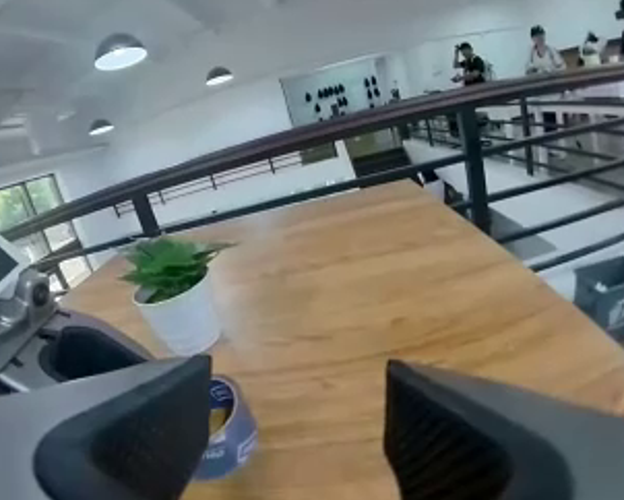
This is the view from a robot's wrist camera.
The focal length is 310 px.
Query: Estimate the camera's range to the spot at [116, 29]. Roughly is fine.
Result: 3.71 m.
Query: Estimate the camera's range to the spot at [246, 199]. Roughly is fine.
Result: 5.95 m.
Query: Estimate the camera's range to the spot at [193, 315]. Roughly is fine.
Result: 0.38 m.
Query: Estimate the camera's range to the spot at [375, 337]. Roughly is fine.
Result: 0.36 m.
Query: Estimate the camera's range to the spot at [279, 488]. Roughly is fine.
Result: 0.22 m.
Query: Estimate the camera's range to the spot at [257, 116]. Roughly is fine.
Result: 5.83 m.
